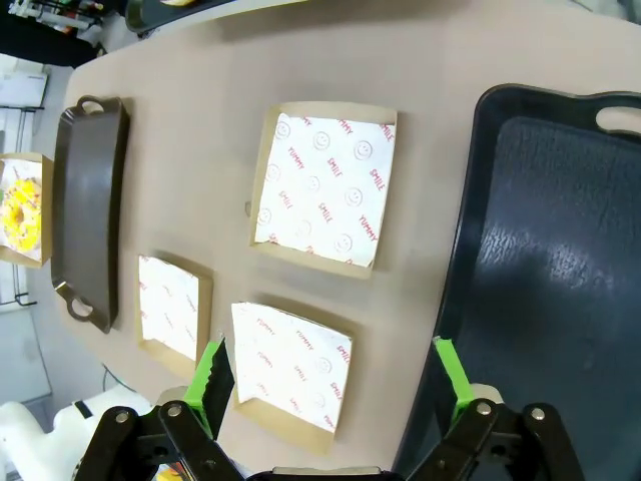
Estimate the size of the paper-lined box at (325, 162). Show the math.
True span ~ 15.9 cm
Edges: (308, 266), (335, 102)
Apparent span = sqrt((335 - 308)**2 + (266 - 102)**2) = 166 px
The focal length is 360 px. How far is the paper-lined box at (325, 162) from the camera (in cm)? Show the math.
Depth = focal length * true span / apparent span = 360 * 15.9 / 166 = 34.5 cm
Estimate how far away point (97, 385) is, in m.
2.42
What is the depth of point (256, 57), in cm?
37.1
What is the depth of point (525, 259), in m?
0.26
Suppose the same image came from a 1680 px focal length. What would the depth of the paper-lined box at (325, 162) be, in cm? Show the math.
Depth = focal length * true span / apparent span = 1680 * 15.9 / 166 = 160.9 cm
